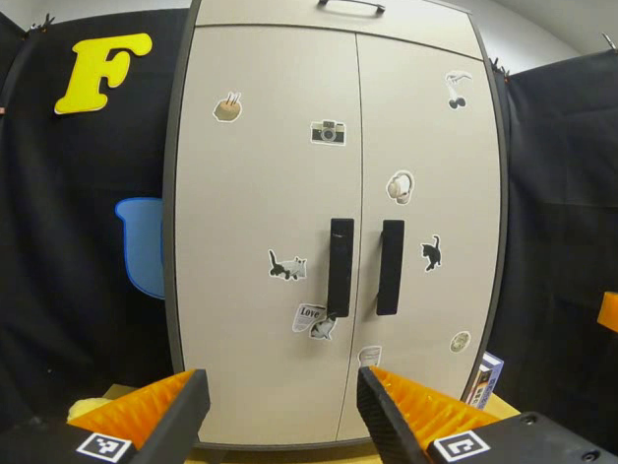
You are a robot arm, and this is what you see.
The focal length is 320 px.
Of the small box near x=485, y=379 and the point at x=245, y=126, the camera is closer to the point at x=245, y=126.
Looking through the camera, the dark handle near x=351, y=4 is about forty centimetres away.
When the shoe cabinet near x=333, y=201 and the point at x=109, y=91 are compared by camera distance, the farther is the point at x=109, y=91.
Looking at the point at x=343, y=280 and the point at x=155, y=162, the one further back is the point at x=155, y=162.
The point at x=404, y=313 sits forty-three centimetres from the camera.
Seen from the camera, of the point at x=460, y=94 and the point at x=20, y=230 the further one is the point at x=20, y=230.
distance from the point at x=155, y=162 to the shoe cabinet near x=333, y=201 is roughly sixty-two centimetres
